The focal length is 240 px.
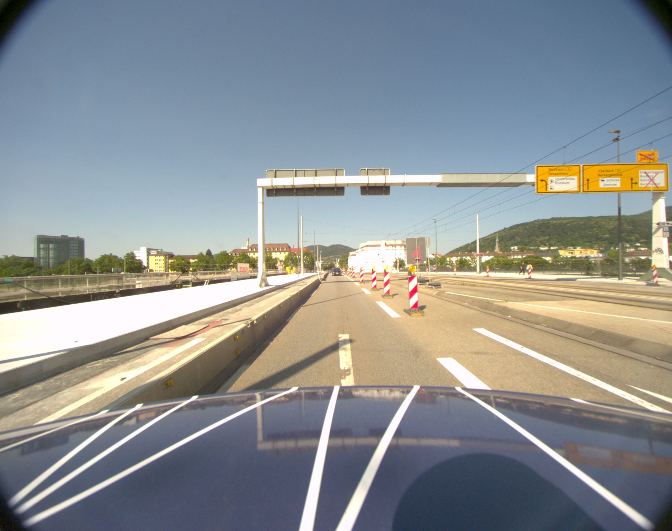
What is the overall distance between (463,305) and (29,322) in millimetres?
13568

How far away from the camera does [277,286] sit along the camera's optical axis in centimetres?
1807

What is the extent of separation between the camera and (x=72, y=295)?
955cm

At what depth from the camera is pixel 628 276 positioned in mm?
22199

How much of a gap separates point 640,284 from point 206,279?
3310cm

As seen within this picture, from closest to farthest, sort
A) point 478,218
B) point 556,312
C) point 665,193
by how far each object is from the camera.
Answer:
point 556,312, point 665,193, point 478,218

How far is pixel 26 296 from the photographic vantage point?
26.7 feet

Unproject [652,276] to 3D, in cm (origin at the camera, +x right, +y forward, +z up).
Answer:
(2215, 1658, -59)

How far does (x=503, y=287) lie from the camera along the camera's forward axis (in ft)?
43.1

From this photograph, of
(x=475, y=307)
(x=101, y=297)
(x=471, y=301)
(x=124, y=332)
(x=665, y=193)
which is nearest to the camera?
(x=124, y=332)

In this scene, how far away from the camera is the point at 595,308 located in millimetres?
7018

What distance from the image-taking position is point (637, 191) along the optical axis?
16399mm

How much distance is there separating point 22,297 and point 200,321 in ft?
20.4

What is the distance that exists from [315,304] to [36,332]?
7.92 m

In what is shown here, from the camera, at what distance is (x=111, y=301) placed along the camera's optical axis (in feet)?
34.1

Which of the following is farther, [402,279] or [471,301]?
[402,279]

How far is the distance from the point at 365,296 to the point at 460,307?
4831mm

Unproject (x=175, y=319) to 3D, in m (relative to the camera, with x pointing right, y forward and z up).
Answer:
(-4.94, 7.20, -1.55)

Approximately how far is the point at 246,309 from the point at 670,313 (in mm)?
13335

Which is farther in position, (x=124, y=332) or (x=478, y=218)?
(x=478, y=218)

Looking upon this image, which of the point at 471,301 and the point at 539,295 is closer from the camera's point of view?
the point at 471,301

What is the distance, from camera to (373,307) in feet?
30.5

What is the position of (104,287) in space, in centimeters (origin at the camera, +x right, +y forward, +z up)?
(-1075, 1090, -91)
